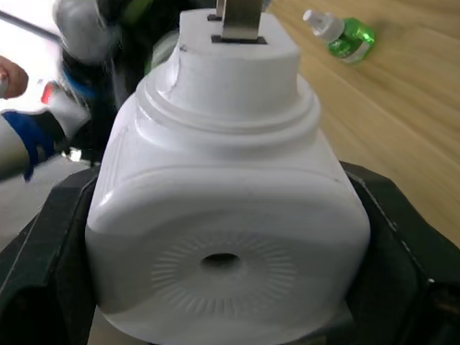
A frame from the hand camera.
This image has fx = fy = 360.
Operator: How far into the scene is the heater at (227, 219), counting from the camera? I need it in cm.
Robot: around 6.4cm
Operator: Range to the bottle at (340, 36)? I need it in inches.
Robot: around 15.6in
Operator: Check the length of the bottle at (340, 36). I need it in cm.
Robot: around 8.1cm
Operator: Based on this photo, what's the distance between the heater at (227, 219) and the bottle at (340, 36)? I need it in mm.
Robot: around 391mm
